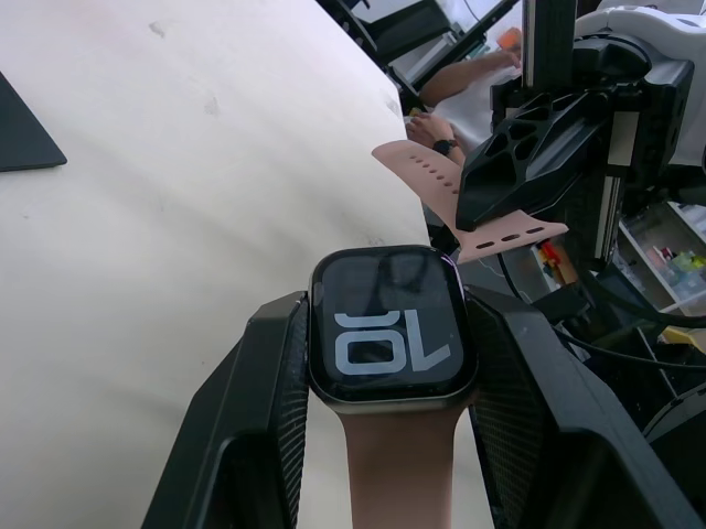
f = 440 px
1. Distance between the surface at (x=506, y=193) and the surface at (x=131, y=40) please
~218 mm
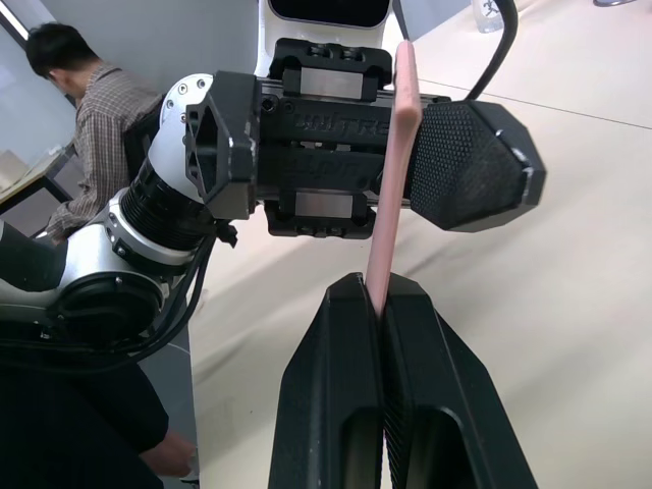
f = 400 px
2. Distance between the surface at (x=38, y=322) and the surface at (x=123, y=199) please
~95 mm
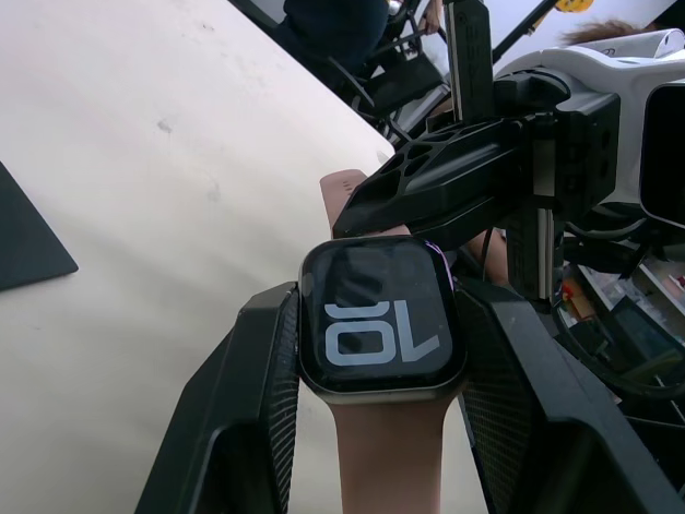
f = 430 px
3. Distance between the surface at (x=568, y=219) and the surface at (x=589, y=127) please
~29 mm
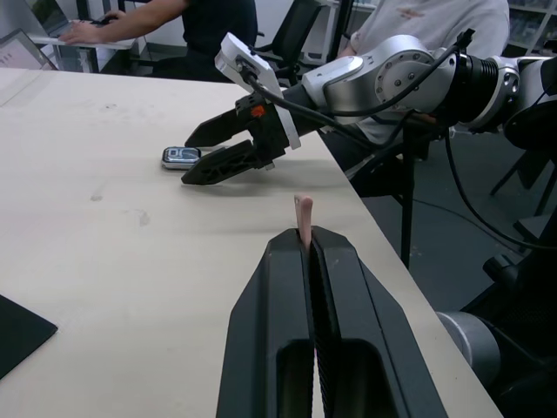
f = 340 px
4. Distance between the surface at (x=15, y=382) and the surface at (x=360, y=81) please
~320 mm
